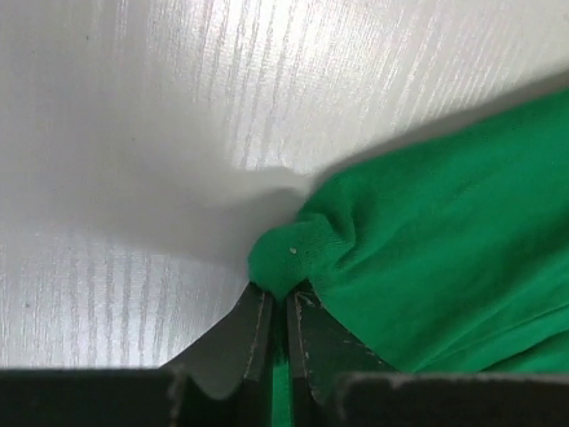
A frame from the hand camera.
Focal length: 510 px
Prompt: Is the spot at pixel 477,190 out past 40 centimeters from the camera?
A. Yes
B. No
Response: B. No

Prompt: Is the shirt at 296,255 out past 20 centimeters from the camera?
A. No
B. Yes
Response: A. No

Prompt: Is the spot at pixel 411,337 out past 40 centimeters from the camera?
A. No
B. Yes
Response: A. No

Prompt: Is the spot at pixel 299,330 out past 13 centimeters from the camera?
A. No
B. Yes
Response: A. No

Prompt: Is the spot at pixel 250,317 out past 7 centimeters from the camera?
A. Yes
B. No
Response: A. Yes

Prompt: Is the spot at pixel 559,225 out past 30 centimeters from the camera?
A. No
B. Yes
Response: A. No

